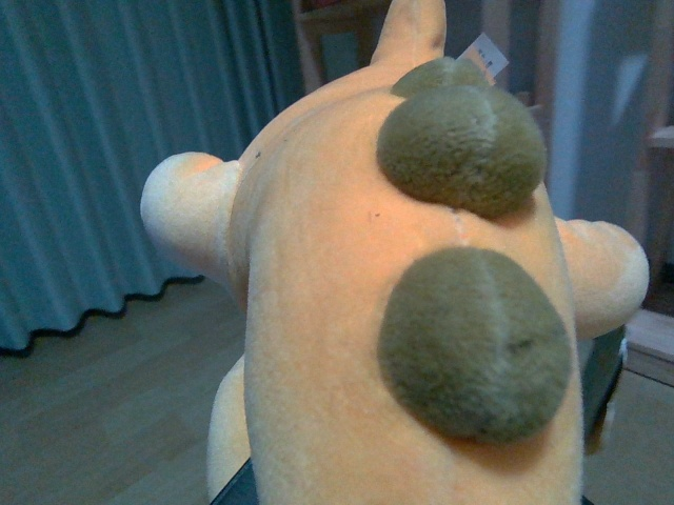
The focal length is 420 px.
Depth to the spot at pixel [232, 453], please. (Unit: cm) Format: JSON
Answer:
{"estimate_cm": 10.6}
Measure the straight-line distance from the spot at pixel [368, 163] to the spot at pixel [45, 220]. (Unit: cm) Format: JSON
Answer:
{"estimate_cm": 138.3}
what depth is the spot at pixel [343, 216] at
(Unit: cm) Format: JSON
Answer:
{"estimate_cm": 6.5}
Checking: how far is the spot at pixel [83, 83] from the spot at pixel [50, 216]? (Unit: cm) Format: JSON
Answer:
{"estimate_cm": 38.4}
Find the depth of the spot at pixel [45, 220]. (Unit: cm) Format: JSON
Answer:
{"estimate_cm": 117.3}
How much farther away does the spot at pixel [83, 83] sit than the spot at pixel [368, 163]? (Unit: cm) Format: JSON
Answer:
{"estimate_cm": 109.0}
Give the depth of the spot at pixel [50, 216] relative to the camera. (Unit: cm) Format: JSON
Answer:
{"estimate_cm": 117.6}
